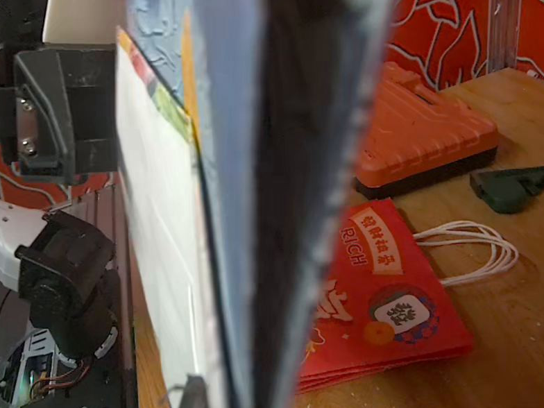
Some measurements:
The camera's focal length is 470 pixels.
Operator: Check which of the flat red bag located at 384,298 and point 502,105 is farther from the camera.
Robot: That would be point 502,105.
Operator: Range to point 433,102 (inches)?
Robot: 28.4 inches from the camera.
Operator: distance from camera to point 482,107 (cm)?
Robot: It's 78.9 centimetres away.
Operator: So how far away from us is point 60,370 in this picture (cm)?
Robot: Looks like 50.4 centimetres.
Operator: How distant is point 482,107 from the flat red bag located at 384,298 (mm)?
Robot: About 430 millimetres apart.
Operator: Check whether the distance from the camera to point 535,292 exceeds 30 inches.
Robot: No
